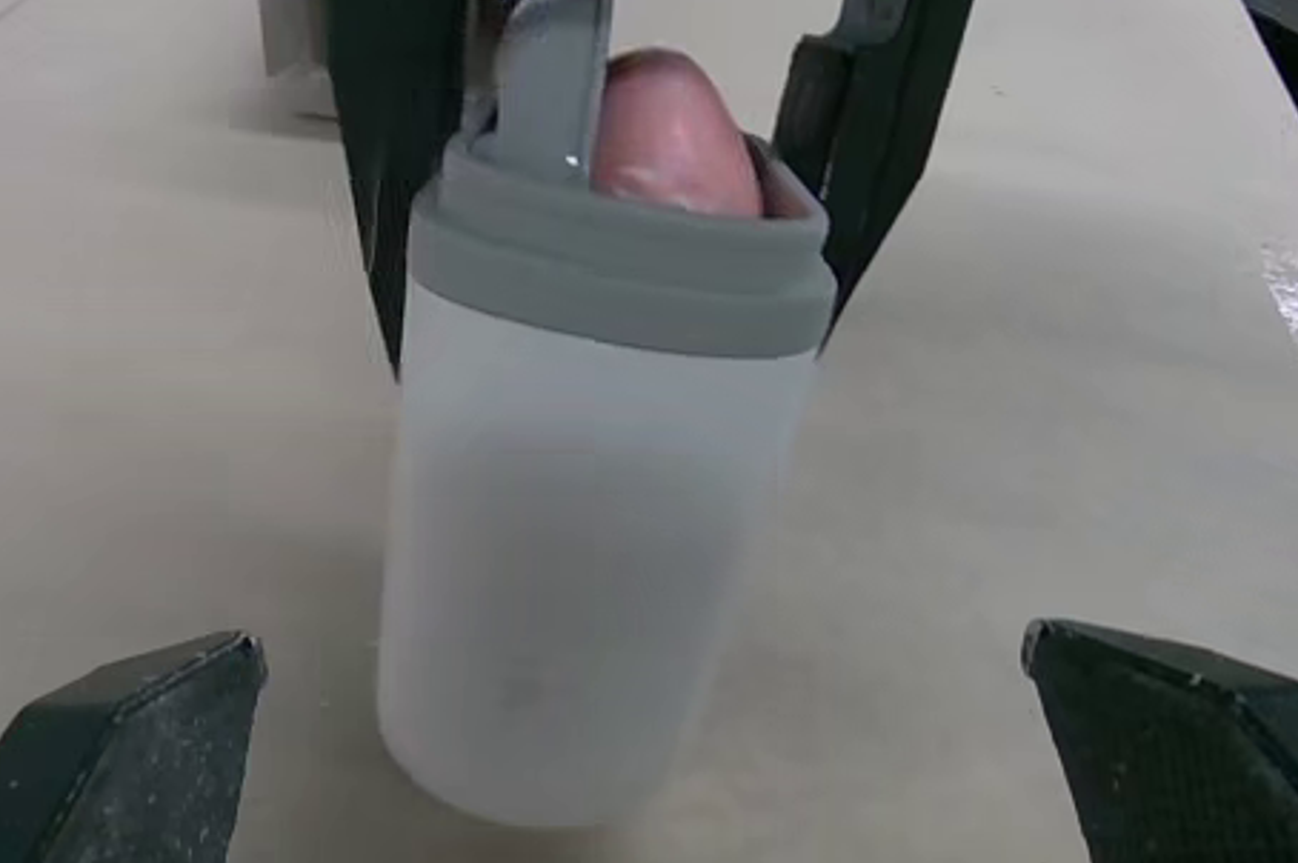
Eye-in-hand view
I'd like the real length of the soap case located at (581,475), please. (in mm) 93 millimetres
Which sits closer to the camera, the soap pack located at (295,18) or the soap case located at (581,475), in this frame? The soap case
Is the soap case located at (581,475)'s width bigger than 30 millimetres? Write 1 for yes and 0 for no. 1
